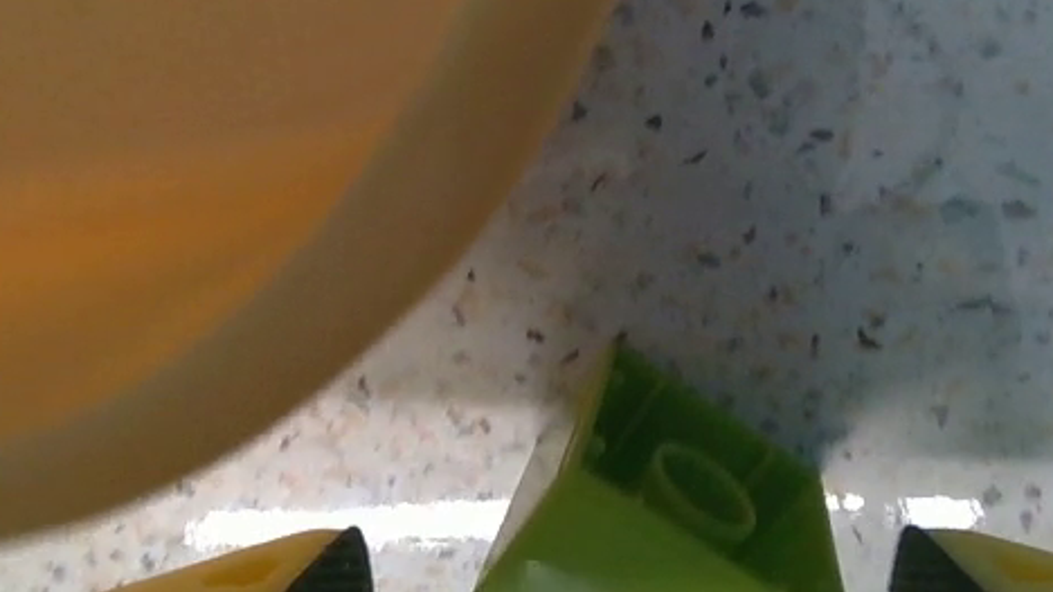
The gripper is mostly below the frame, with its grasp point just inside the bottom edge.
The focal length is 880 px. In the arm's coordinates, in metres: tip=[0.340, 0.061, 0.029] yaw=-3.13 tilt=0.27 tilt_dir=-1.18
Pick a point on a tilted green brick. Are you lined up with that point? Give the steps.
Tilted green brick: pixel (671, 586)
Going straight down, the gripper lands at: (630, 572)
Offset right in the picture ≈ 0.005 m
Offset up in the picture ≈ 0.006 m
Picture right, in the arm's axes = (cos(yaw), sin(yaw)) = (cos(-3.13), sin(-3.13)) = (-1.000, -0.012)
Picture up, in the arm's axes = (-sin(yaw), cos(yaw)) = (0.012, -1.000)
Move = offset right · picture right + offset up · picture up = 0.005 · (-1.000, -0.012) + 0.006 · (0.012, -1.000) = (-0.005, -0.006) m
Goal = tip + move = (0.340, 0.061) + (-0.005, -0.006) = (0.335, 0.055) m
Distance to move = √((-0.005)² + (-0.006)²) = 0.008 m
Lined up (within 0.02 m)? 0.008 < 0.02, so yes
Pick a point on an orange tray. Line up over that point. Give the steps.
Orange tray: pixel (165, 102)
Going straight down, the gripper lands at: (630, 572)
Offset right in the picture ≈ -0.057 m
Offset up in the picture ≈ 0.049 m
Picture right, in the arm's axes = (cos(yaw), sin(yaw)) = (cos(-3.13), sin(-3.13)) = (-1.000, -0.012)
Picture up, in the arm's axes = (-sin(yaw), cos(yaw)) = (0.012, -1.000)
Move = offset right · picture right + offset up · picture up = -0.057 · (-1.000, -0.012) + 0.049 · (0.012, -1.000) = (0.058, -0.048) m
Goal = tip + move = (0.340, 0.061) + (0.058, -0.048) = (0.398, 0.013) m
Distance to move = √(0.058² + (-0.048)²) = 0.075 m
Lined up to begin with (within 0.02 m)? 0.075 ≥ 0.02, so no
